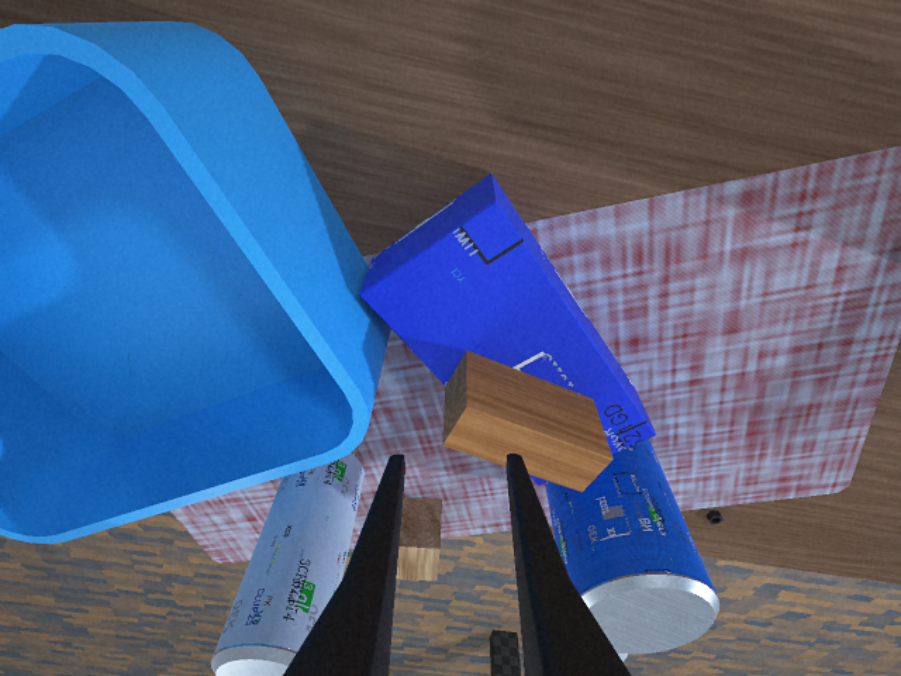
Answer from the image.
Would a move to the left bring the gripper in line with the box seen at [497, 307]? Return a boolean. false
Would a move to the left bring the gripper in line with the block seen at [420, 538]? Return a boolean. true
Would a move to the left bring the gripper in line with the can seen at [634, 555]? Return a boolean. false
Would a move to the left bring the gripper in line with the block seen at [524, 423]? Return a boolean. false
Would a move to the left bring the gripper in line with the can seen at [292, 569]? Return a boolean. true
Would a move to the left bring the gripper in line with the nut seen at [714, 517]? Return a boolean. false
